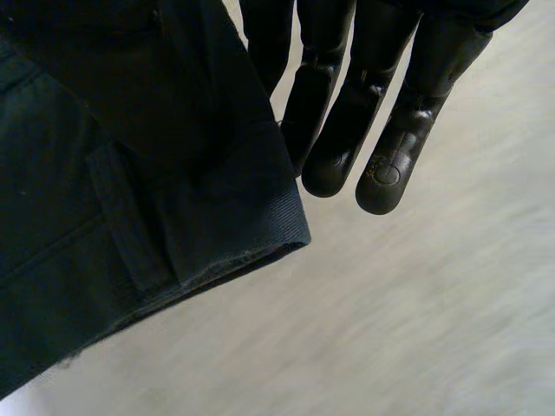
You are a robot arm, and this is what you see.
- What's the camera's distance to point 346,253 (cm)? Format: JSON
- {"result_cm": 55.2}
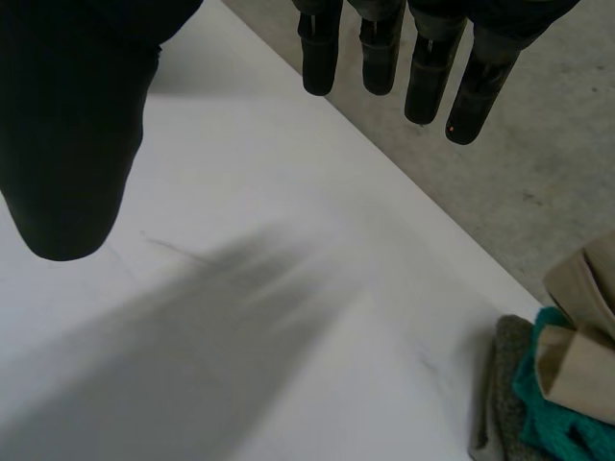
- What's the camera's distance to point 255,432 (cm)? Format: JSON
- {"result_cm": 18.7}
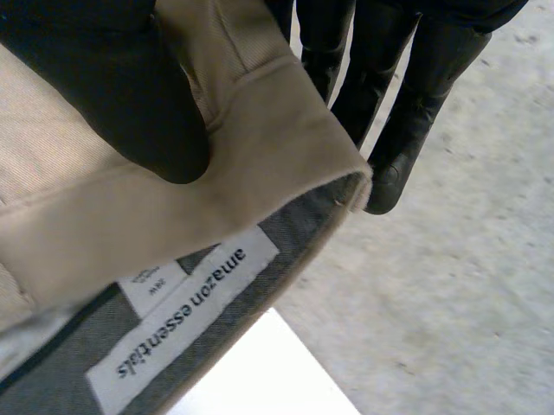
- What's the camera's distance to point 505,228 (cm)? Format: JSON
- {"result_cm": 48.6}
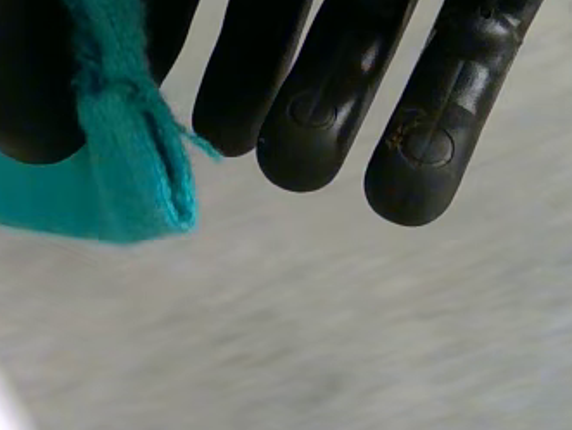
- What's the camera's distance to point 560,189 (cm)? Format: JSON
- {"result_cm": 63.5}
